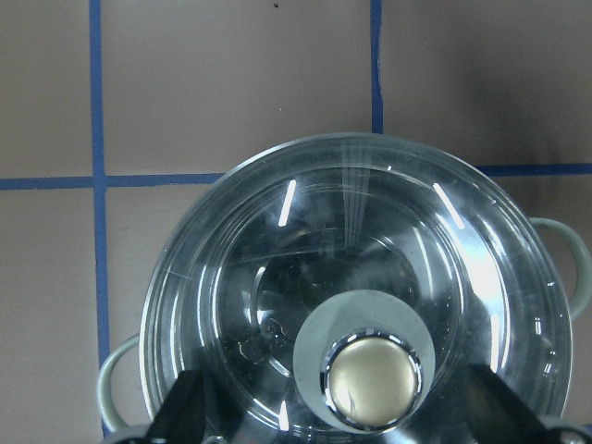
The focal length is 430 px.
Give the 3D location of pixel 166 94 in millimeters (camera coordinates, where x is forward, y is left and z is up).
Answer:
(371, 116, 110)

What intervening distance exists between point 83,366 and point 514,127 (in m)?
0.436

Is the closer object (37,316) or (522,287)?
(522,287)

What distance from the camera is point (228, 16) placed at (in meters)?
0.370

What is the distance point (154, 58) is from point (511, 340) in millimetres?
350

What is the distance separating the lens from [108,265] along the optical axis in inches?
14.85

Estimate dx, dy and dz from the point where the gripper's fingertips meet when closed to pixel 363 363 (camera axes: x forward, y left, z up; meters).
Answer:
(0.019, -0.015, -0.001)

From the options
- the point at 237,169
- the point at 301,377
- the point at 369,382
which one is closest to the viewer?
the point at 369,382

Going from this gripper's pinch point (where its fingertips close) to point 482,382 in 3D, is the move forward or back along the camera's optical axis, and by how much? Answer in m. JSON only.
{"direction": "back", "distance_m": 0.028}

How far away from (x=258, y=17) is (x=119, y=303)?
0.279 meters

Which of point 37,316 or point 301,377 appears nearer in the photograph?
point 301,377

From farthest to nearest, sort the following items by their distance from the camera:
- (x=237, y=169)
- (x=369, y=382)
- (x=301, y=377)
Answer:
(x=237, y=169), (x=301, y=377), (x=369, y=382)

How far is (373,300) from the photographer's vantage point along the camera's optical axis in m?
0.203

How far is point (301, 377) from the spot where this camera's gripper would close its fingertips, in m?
0.047

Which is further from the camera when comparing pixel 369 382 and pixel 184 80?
pixel 184 80

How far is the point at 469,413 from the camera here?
145mm

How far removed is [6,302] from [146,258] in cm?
13.1

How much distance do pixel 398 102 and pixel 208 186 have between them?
0.596ft

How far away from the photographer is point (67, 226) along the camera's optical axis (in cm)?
37.5

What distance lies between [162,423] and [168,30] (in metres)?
0.346

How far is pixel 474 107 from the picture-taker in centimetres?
37.5

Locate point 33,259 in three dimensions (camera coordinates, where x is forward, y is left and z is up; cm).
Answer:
(37.6, 23.4, -3.4)

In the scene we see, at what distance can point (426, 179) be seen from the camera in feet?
0.823

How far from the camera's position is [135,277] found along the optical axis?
1.239 ft

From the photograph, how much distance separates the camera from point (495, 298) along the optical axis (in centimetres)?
26.1

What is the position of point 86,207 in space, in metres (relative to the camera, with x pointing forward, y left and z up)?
(0.375, 0.187, 0.012)

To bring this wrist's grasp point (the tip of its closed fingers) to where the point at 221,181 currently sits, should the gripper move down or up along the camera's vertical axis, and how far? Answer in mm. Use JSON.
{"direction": "up", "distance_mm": 81}
